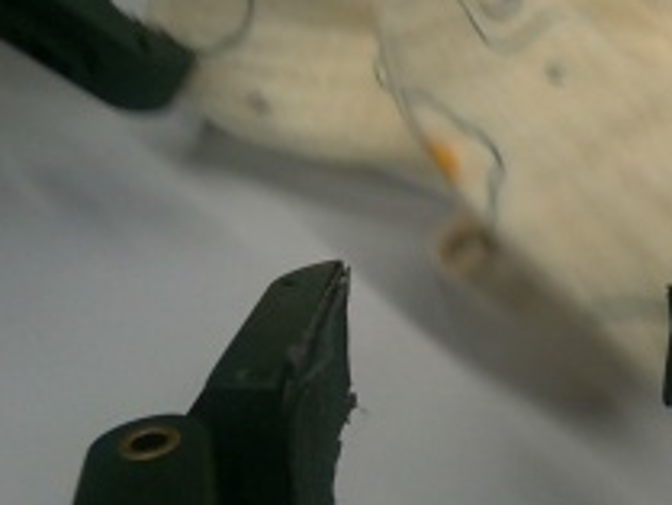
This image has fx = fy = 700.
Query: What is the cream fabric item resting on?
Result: It is resting on a plain pale grey or white surface.
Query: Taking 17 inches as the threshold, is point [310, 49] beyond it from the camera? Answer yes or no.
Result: no
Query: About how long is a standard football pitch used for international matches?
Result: About 100 to 110 metres
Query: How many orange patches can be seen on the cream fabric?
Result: There is one orange patch on it.
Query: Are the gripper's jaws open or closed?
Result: The gripper's jaws are open.
